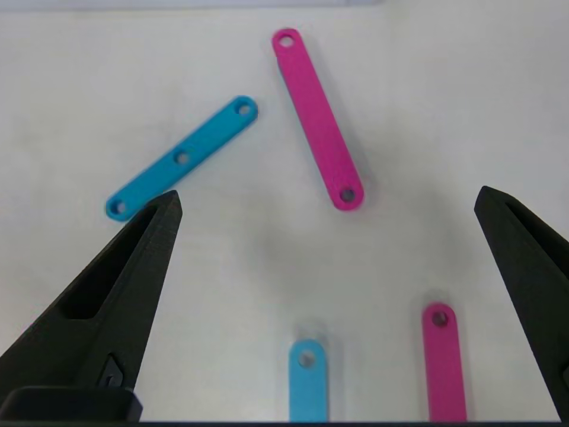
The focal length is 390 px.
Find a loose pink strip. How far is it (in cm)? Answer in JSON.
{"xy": [317, 119], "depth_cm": 23.7}
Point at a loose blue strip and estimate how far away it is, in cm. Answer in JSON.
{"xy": [181, 158], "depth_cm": 25.0}
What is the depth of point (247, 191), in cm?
24.4
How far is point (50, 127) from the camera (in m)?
0.268
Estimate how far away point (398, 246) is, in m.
0.227
